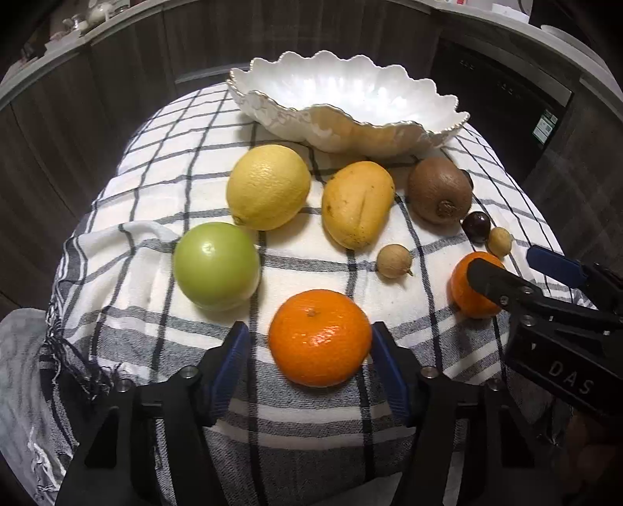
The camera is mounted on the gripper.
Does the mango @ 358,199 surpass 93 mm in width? No
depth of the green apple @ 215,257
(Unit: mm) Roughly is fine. 106 mm
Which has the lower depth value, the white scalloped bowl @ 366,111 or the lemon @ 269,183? The lemon
